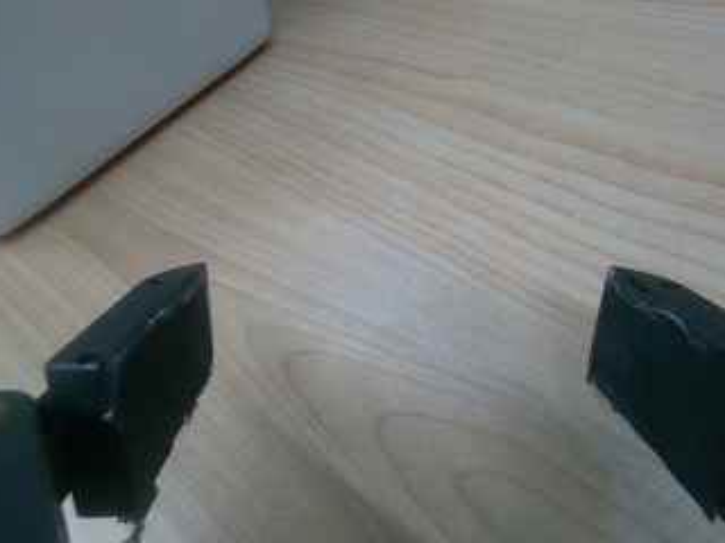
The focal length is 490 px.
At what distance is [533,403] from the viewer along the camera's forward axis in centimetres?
11.5

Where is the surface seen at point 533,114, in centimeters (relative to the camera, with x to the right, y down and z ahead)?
(6.1, -5.6, 17.7)

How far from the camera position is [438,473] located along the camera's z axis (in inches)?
4.27

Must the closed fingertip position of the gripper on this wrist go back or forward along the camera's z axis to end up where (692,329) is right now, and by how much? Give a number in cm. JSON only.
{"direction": "back", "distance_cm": 4.2}

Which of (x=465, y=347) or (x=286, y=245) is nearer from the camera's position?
(x=465, y=347)

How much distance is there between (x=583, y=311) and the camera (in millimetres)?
128

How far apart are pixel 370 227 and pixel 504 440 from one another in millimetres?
74

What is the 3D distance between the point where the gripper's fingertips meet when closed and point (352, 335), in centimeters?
2.4

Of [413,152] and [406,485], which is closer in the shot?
[406,485]

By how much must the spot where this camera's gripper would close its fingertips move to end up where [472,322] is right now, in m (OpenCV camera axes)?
(0.022, 0.007, 0.018)

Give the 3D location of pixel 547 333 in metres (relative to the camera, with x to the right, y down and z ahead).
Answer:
(0.047, 0.016, 0.125)

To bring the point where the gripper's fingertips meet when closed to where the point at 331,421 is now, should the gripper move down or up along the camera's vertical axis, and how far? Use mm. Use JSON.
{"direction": "down", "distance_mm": 30}

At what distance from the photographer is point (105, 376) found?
6.2 cm

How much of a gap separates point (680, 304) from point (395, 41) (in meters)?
0.18

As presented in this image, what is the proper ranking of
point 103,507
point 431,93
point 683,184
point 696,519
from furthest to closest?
1. point 431,93
2. point 683,184
3. point 696,519
4. point 103,507

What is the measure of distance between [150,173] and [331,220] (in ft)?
0.26

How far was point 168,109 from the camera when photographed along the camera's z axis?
19.8 centimetres

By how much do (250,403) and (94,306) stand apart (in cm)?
6.5

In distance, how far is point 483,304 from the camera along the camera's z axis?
0.436 ft

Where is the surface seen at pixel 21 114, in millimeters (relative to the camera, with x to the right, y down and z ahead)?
(-109, -50, 153)

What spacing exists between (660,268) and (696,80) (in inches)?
3.52

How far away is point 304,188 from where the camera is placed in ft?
0.55

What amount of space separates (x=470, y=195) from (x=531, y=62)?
0.256ft

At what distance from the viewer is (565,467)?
10.6 centimetres

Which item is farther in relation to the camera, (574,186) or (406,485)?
(574,186)

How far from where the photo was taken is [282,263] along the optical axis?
0.15 metres

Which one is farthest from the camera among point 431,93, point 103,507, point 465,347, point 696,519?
point 431,93
